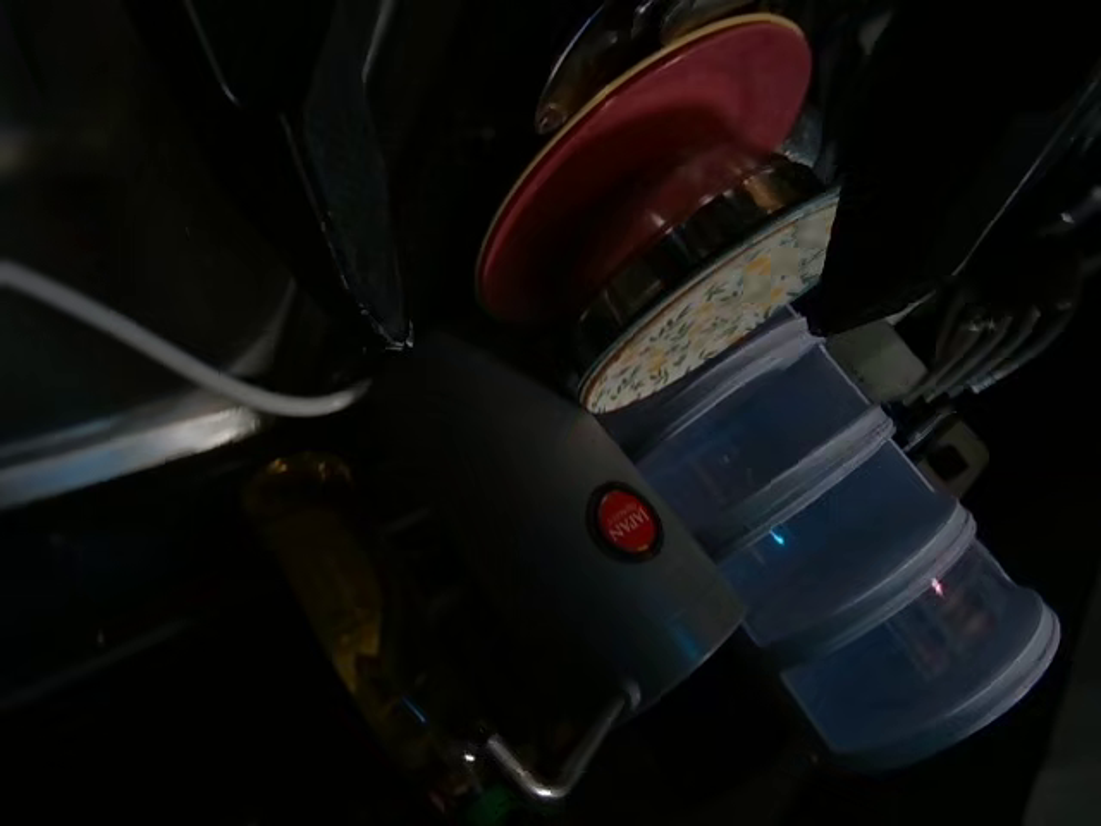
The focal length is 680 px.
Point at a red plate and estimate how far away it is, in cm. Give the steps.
Position in the image: (728, 85)
Opposite edges: (479, 293), (797, 30)
Apparent size = sqrt((797 - 479)**2 + (293 - 30)**2) = 413 px
True size ~ 19.7 cm
Depth = focal length * true size / apparent size = 680 * 19.7 / 413 = 32.4 cm
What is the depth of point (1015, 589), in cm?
50.8
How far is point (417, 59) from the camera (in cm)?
25.8
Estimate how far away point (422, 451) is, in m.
0.42
